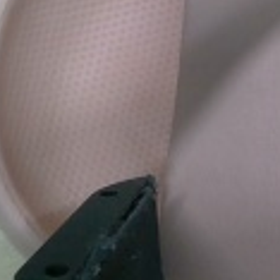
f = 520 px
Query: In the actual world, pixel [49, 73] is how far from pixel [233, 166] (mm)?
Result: Approximately 60 mm.
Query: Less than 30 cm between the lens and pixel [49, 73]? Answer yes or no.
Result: Yes.
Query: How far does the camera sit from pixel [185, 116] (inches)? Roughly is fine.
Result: Approximately 4 in.
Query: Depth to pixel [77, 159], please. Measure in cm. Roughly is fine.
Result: Approximately 13 cm.
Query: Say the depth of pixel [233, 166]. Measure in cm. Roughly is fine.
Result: Approximately 9 cm.
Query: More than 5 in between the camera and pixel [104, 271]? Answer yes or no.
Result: No.
